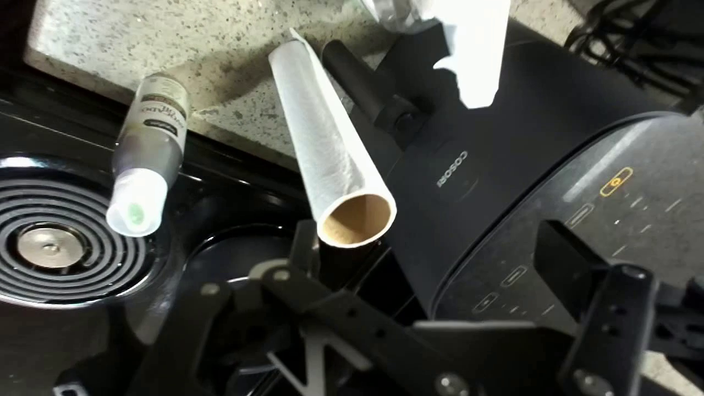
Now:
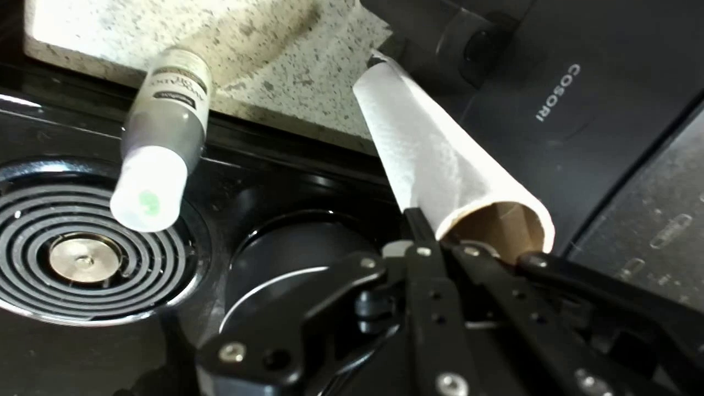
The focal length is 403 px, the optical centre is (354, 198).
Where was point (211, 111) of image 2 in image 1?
[187, 132]
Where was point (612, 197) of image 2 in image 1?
[472, 250]
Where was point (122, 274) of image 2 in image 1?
[83, 263]
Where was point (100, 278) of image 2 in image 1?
[62, 265]
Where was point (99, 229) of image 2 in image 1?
[70, 221]
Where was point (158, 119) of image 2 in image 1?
[147, 144]
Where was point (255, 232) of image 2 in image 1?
[211, 238]
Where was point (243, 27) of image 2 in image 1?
[223, 66]
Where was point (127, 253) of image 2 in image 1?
[92, 245]
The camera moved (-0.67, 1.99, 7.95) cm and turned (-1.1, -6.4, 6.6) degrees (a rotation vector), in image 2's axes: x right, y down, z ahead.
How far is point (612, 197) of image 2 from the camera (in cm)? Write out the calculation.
In image 1: (472, 250)
Lens distortion: small
With the camera's turn undone = (472, 250) rotated by (1.1, 6.4, -6.6) degrees = (527, 227)
Disparity in x = 527 − 612 = -85 px
Pixels from centre = 527 − 354 = 173 px
Depth = (focal length × move right − pixels from centre × move ahead) ÷ disparity = (403 × (-0.67) − 173 × 7.95) ÷ (-85) = (-270.01 − 1375.35) ÷ (-85) = -1645.36 ÷ (-85) = 19.4 cm
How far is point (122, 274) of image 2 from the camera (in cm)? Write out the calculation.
In image 1: (83, 263)
Lens distortion: small
With the camera's turn undone = (83, 263) rotated by (1.1, 6.4, -6.6) degrees = (153, 277)
Disparity in x = 153 − 122 = 31 px
Pixels from centre = 153 − 354 = -201 px
Depth = (focal length × move right − pixels from centre × move ahead) ÷ disparity = (403 × (-0.67) − (-201) × 7.95) ÷ 31 = (-270.01 − (-1597.95)) ÷ 31 = 1327.94 ÷ 31 = 42.8 cm
